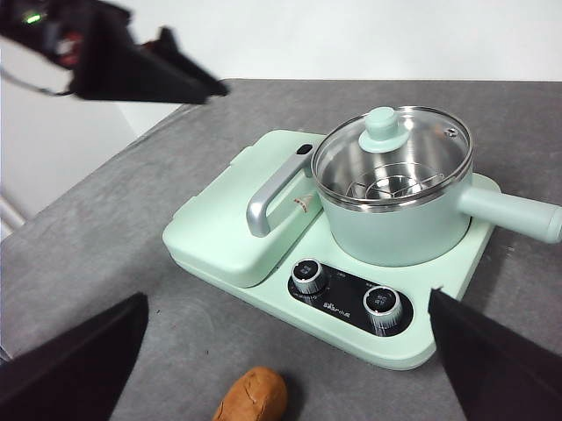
**Question:** Which has more distance from the camera: the lid @ (392,155) or point (95,347)?
**Answer:** The lid @ (392,155).

**Question:** Say the depth of point (249,195). Report lengths in millimeters.
**Answer:** 511 mm.

**Question:** Is distance camera to point (406,137) smaller than 700 mm? True or false?
**Answer:** True.

**Question:** What's nearer the camera in this picture, point (337,319) or point (327,13)?
**Answer:** Point (337,319).

